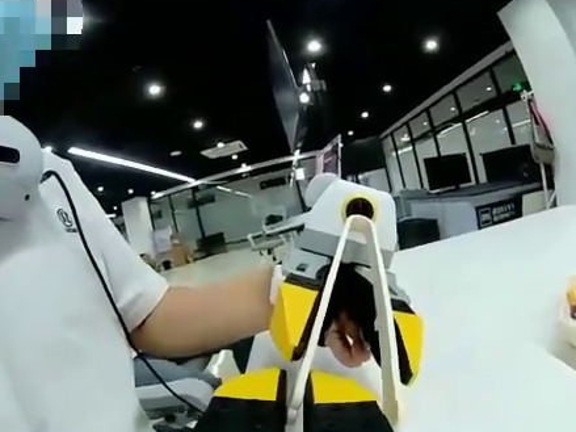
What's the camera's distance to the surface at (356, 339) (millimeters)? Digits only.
192
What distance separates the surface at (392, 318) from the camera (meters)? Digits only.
0.124
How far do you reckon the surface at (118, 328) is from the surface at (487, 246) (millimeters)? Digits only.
727
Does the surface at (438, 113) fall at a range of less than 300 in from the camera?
yes
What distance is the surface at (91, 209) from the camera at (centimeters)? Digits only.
30.7
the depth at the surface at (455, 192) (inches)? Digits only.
92.5
